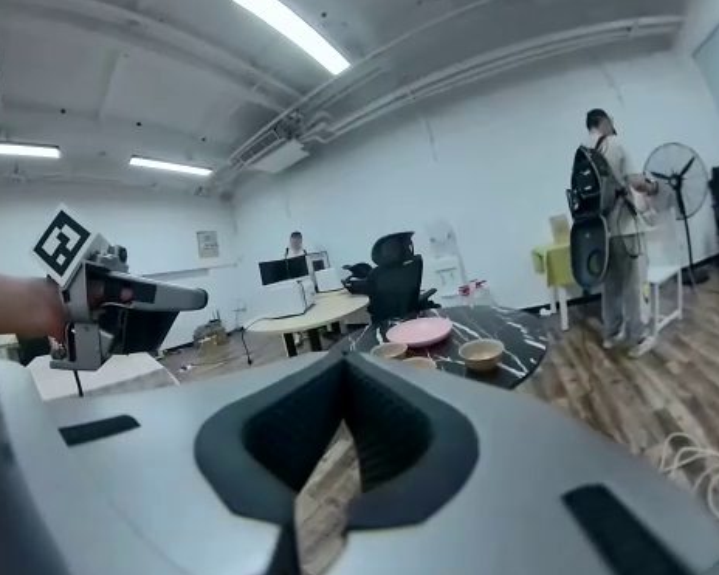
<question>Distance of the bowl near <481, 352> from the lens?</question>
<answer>2.0 ft</answer>
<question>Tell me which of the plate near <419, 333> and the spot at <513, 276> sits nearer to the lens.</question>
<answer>the plate near <419, 333></answer>
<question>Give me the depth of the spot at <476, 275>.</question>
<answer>8.5 ft</answer>
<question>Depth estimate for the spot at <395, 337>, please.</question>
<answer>3.0 ft</answer>
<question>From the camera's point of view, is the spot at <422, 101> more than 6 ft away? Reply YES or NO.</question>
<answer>YES</answer>
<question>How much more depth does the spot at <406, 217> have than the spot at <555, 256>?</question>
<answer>3.8 ft</answer>
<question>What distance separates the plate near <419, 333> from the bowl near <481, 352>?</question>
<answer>1.0 ft</answer>
